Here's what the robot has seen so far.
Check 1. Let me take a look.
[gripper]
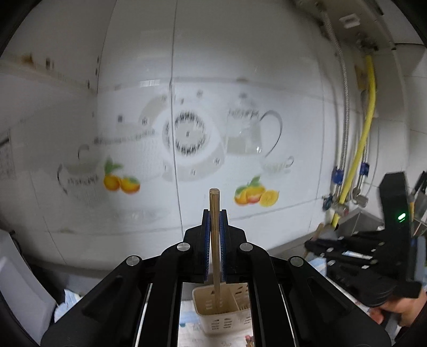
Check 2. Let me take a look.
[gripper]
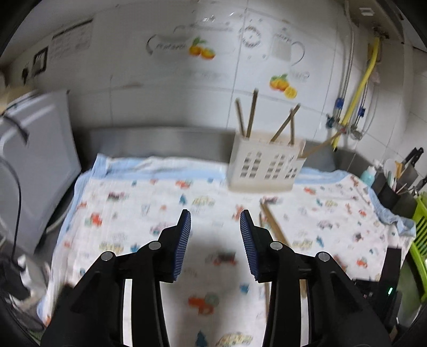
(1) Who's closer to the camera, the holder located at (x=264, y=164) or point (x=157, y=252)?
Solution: point (x=157, y=252)
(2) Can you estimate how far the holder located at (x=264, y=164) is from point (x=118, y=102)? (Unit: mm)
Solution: around 406 mm
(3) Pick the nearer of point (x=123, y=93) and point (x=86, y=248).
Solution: point (x=86, y=248)
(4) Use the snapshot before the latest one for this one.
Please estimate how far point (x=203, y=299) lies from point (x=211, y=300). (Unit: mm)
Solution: around 23 mm
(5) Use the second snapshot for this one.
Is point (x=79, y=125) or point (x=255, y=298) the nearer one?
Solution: point (x=255, y=298)
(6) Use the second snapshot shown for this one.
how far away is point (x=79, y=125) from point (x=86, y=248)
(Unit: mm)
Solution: around 365 mm
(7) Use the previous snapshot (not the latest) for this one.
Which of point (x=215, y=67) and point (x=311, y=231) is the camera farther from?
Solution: point (x=311, y=231)
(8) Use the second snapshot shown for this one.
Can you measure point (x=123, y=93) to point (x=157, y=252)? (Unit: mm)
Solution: around 425 mm
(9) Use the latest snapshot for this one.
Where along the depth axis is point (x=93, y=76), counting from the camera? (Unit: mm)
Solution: around 292 mm
